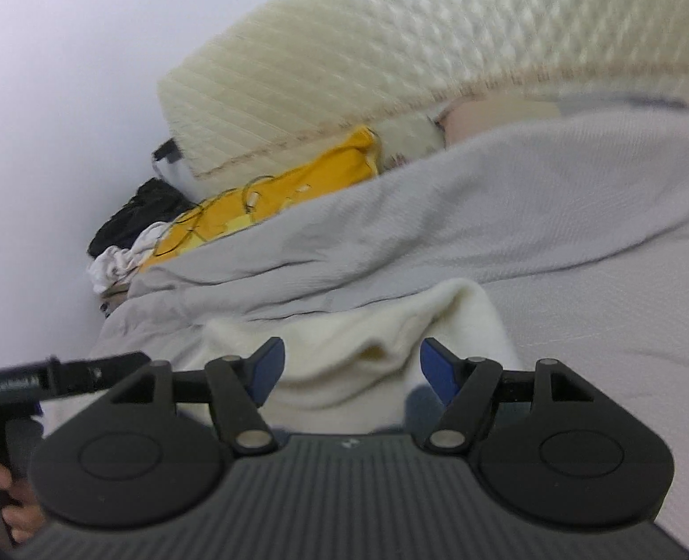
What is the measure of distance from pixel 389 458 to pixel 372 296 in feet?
1.239

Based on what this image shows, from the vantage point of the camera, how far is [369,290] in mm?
439

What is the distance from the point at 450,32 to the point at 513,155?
14.29 inches

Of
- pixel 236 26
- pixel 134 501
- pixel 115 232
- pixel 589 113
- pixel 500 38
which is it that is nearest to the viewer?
pixel 134 501

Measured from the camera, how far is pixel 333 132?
72.5 cm

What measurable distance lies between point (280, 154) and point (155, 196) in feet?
2.186

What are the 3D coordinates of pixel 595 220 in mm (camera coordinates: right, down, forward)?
(305, -70, 310)

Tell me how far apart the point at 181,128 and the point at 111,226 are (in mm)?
500

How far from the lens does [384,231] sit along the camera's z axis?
1.493 ft

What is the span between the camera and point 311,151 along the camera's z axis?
2.521ft

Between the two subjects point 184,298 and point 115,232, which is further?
point 115,232

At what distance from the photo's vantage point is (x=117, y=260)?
0.943 m

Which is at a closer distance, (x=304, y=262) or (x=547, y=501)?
(x=547, y=501)

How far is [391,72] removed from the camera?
1.962 ft

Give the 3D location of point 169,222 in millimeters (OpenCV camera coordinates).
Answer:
(-661, -211, 1095)

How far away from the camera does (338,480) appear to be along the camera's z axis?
47 mm

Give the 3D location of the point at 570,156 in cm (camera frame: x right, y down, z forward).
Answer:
(28.9, -15.6, 32.4)

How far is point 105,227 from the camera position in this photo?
1.021 metres

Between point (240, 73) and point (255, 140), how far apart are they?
19.7 centimetres

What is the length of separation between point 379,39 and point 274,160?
0.413m

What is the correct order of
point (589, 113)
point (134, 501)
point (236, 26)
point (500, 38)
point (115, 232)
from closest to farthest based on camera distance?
point (134, 501), point (589, 113), point (500, 38), point (236, 26), point (115, 232)

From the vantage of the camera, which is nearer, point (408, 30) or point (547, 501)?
point (547, 501)

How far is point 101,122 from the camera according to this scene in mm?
1056
